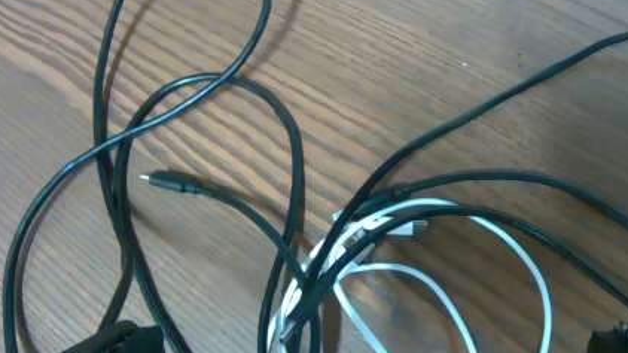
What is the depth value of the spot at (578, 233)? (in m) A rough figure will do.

~0.21 metres

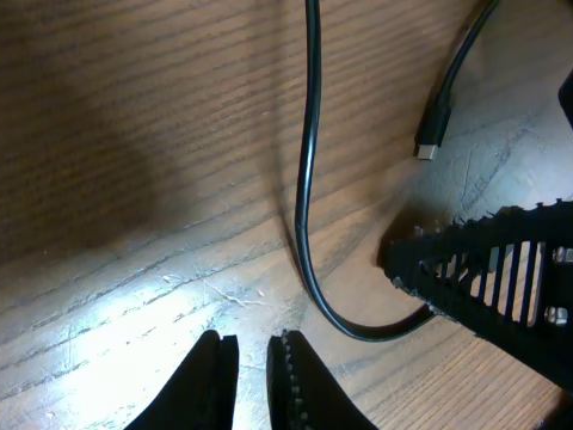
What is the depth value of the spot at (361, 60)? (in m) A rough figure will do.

~0.16 metres

